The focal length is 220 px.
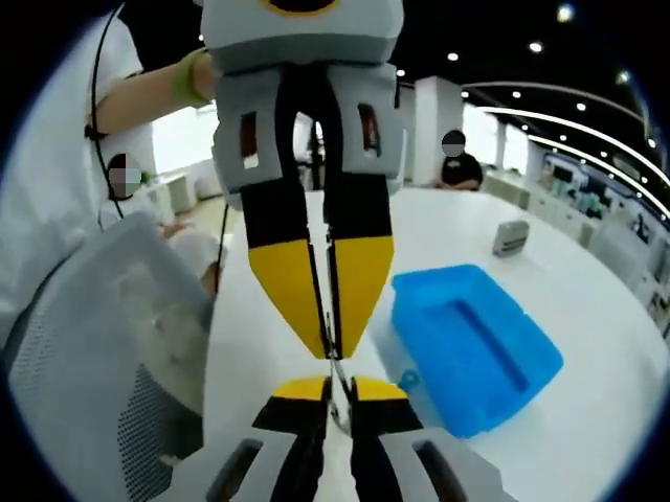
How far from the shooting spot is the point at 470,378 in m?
0.165

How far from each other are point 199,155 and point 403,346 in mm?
4419

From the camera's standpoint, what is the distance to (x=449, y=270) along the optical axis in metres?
0.233

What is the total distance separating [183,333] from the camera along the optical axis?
0.206 metres

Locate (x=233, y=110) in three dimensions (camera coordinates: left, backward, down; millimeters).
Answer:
(40, -62, -60)

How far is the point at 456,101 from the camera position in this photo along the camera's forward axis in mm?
2595

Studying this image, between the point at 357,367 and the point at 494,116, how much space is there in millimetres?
6286

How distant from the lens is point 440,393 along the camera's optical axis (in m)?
0.144

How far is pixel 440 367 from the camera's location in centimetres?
14.8

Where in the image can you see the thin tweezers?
(336, 363)

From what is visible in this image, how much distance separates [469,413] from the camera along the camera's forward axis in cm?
10.5

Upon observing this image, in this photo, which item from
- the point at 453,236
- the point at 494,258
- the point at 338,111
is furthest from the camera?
the point at 453,236

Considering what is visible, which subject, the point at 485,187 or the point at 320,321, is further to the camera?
the point at 485,187

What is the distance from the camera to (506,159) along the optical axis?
4.101m

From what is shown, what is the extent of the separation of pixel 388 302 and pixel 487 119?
5.911 metres

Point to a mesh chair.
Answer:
[73,408]

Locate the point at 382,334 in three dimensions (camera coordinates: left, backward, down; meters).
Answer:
(-0.047, -0.223, 0.072)

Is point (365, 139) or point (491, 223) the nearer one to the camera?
point (365, 139)

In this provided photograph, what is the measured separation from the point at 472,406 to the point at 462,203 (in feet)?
2.543
